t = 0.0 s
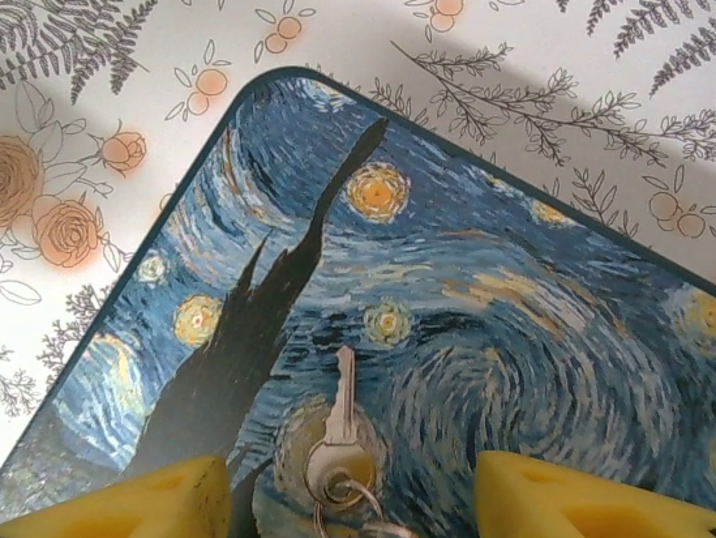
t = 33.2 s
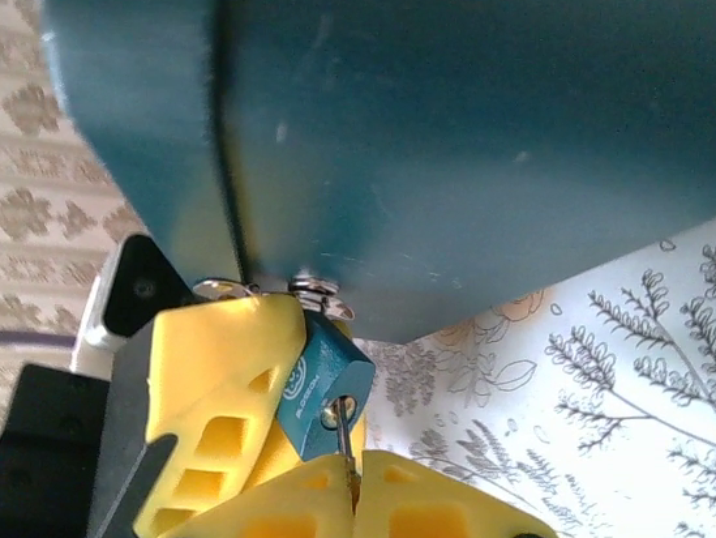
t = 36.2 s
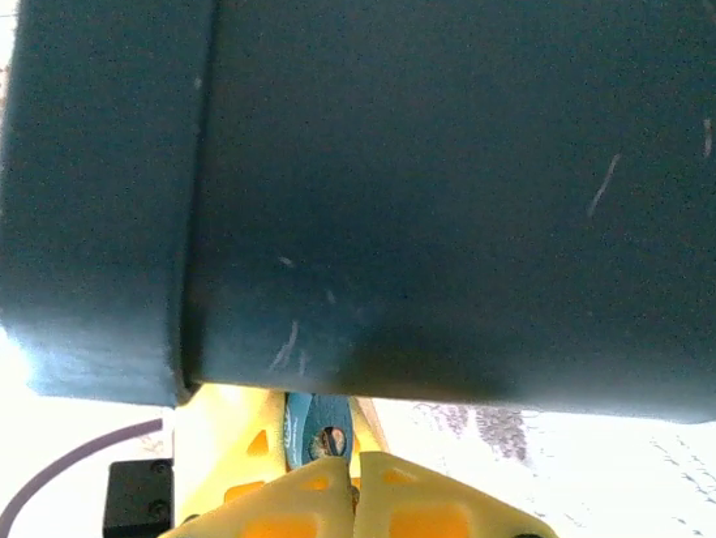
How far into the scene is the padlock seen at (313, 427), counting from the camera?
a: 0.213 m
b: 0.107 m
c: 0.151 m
b
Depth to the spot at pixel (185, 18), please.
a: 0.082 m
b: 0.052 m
b
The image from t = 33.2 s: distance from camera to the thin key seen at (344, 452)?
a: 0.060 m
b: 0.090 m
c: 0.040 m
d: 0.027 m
b
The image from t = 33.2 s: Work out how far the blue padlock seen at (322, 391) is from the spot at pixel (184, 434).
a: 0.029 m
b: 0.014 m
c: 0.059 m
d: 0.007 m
a
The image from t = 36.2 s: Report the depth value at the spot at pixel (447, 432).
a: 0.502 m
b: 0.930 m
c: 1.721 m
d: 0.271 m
d
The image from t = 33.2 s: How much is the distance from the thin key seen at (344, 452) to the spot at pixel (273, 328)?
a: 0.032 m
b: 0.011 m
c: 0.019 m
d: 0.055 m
a
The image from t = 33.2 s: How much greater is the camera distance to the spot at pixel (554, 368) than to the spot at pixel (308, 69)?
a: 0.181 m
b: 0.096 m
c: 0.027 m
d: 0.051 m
b
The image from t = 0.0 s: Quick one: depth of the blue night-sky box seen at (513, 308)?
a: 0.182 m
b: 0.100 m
b
